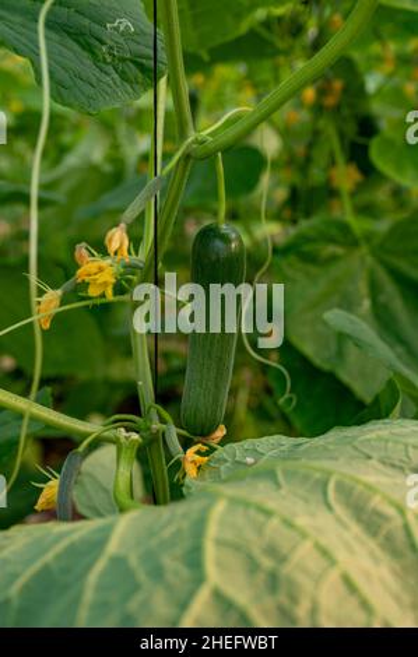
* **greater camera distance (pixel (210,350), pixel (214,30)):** pixel (214,30)
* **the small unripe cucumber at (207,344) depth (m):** 1.085
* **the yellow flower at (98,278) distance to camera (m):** 1.011
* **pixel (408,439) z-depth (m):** 0.998
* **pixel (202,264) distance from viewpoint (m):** 1.070
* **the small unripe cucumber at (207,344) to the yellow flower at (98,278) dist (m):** 0.110
